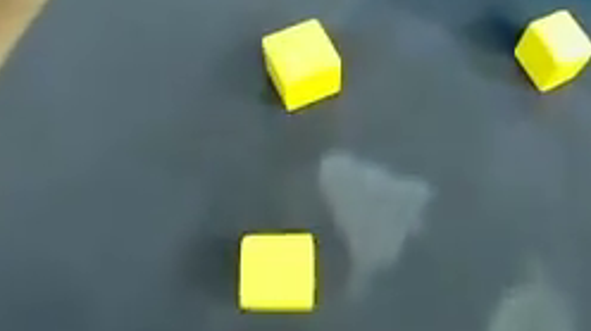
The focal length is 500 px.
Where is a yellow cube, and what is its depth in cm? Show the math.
Position in the image: (303, 63)
Endpoints: (270, 77), (334, 51)
Size in pixels = √((334 − 270)² + (77 − 51)²) = 69 px
Actual size ≈ 3.4 cm
Depth = focal length × actual size ÷ size in pixels = 500 × 3.4 ÷ 69 = 24.6 cm
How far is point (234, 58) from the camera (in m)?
0.272
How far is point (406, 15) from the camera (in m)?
0.268
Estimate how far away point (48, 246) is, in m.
0.258
